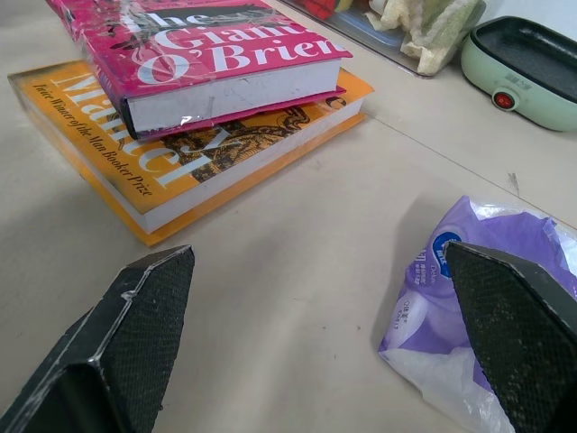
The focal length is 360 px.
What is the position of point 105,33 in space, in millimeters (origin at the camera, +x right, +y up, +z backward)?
(-121, 125, -236)

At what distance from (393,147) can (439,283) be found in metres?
0.15

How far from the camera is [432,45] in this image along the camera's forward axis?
1.246 ft

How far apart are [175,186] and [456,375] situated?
0.17 metres

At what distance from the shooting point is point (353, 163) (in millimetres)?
285

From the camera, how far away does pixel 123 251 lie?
199 mm

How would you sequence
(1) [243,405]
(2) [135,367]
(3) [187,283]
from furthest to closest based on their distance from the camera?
(1) [243,405] > (3) [187,283] > (2) [135,367]

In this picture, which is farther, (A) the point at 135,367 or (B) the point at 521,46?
(B) the point at 521,46

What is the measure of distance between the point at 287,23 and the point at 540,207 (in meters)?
0.26

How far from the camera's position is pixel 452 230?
0.21 meters

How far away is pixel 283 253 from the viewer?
0.717 ft

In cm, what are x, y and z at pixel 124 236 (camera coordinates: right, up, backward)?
(-9.3, -1.1, -20.5)

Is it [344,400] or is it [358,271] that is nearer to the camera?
[344,400]

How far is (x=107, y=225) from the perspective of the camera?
20.8 cm

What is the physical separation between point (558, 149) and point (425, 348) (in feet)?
1.05

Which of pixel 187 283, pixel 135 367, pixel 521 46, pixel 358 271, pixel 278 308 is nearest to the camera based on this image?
pixel 135 367

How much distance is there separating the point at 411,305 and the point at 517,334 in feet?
0.42

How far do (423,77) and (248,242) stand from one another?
0.31m

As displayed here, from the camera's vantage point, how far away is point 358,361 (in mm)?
186

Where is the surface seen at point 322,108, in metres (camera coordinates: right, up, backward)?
(0.029, 0.085, -0.274)

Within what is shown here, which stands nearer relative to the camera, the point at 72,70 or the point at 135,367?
the point at 135,367

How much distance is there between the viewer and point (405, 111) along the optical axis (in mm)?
351

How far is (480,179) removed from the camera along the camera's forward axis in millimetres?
305
